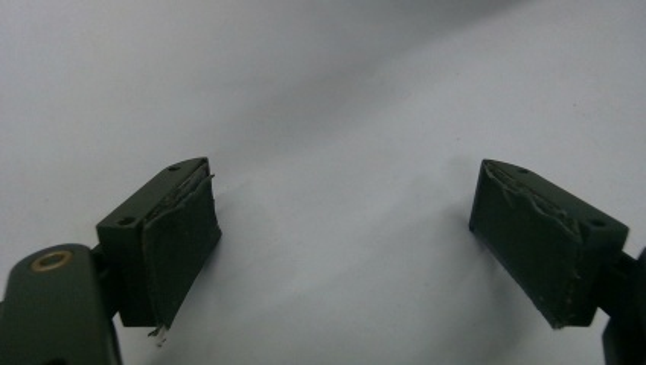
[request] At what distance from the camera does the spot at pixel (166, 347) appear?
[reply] 87 millimetres
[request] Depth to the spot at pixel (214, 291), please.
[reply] 94 millimetres
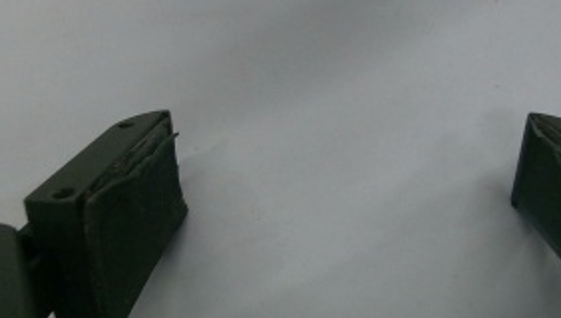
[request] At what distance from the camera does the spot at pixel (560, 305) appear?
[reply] 89 millimetres
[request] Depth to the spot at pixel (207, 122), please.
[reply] 113 millimetres
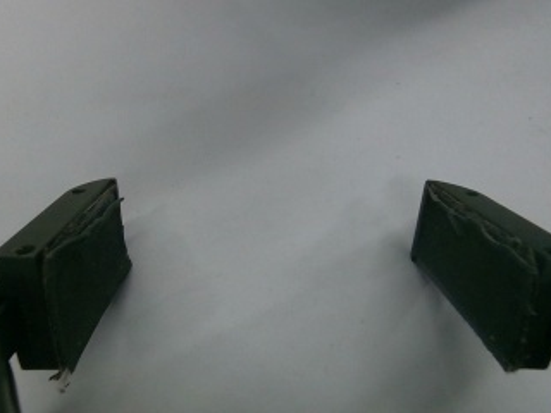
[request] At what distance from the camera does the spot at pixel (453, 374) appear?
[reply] 94 millimetres
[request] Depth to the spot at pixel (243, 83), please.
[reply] 129 millimetres
